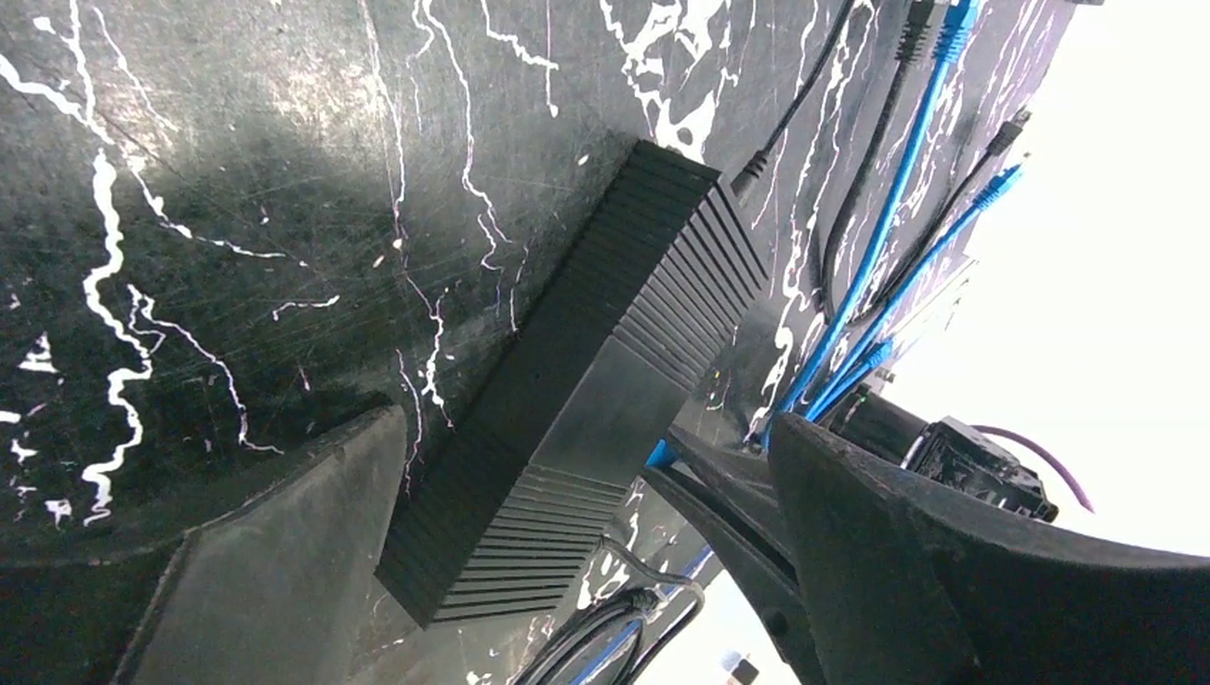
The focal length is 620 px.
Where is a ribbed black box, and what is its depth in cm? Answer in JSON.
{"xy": [661, 277], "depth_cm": 16.4}
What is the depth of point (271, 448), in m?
0.129
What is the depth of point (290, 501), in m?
0.093
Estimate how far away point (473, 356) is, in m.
0.161
